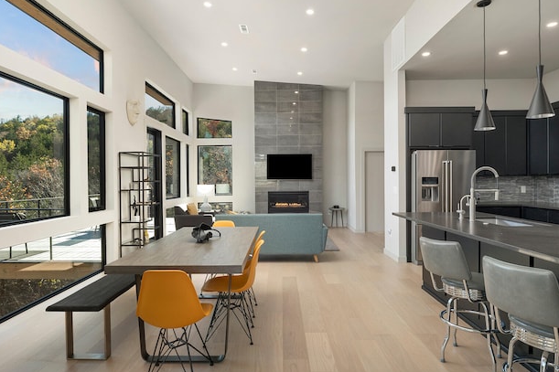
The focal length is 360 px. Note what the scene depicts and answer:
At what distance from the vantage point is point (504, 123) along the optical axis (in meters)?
5.85

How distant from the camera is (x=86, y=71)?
4.47 m

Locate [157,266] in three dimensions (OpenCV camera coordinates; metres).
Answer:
(-0.77, 0.51, 2.25)

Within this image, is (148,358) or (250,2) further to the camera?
(250,2)

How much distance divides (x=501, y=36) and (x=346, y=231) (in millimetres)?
5500

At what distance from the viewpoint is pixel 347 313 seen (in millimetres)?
3371

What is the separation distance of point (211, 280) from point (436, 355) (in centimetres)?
182

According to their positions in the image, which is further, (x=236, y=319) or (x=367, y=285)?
(x=367, y=285)

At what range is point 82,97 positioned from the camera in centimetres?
417

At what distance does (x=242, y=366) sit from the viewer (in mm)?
2420

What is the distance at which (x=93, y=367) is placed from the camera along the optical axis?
7.82 feet

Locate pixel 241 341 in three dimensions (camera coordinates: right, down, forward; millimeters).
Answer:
(-302, 1220, 2800)

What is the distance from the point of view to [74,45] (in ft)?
14.0

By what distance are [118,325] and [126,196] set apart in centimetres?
265

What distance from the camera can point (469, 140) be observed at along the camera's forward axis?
5457 millimetres

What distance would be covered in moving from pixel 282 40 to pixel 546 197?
5.15m

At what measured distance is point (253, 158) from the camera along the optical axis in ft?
31.0

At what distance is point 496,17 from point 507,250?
2513mm

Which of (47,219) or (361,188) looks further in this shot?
(361,188)

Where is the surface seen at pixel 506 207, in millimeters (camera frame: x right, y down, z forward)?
(3495, 338, 5539)

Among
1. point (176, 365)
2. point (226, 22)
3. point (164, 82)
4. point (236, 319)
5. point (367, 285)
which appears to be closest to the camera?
point (176, 365)

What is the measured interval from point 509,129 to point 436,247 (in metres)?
4.45

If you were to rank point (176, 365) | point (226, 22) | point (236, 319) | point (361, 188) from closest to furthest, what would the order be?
1. point (176, 365)
2. point (236, 319)
3. point (226, 22)
4. point (361, 188)
